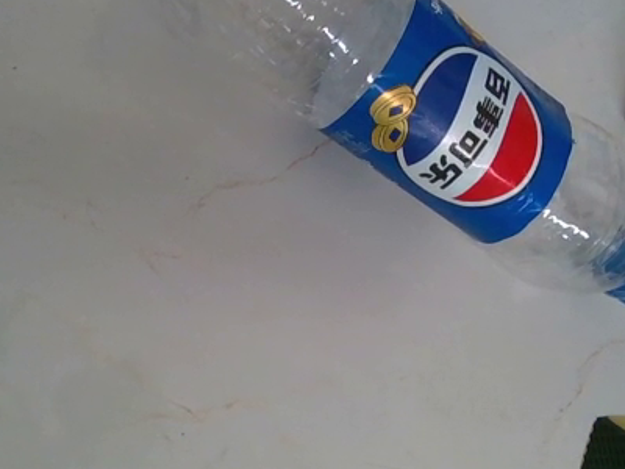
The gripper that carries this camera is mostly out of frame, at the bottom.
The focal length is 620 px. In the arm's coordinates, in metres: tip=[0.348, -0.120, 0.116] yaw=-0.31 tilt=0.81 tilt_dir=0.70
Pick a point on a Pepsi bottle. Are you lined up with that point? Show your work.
Pepsi bottle: at (453, 135)
Where the gripper would land, going straight down: (112, 403)
Gap right in the picture ≈ 0.089 m
Gap up in the picture ≈ 0.079 m
Picture right, in the arm's axes = (cos(yaw), sin(yaw)) = (cos(-0.31), sin(-0.31)) = (0.952, -0.305)
Picture up, in the arm's axes = (-sin(yaw), cos(yaw)) = (0.305, 0.952)
Move = gap right × picture right + gap up × picture up = 0.089 × (0.952, -0.305) + 0.079 × (0.305, 0.952) = (0.109, 0.048) m
Goal = tip + move = (0.348, -0.120) + (0.109, 0.048) = (0.457, -0.072) m
Distance to move = √(0.109² + 0.048²) = 0.119 m
Lined up (within 0.02 m)? 0.119 ≥ 0.02, so no
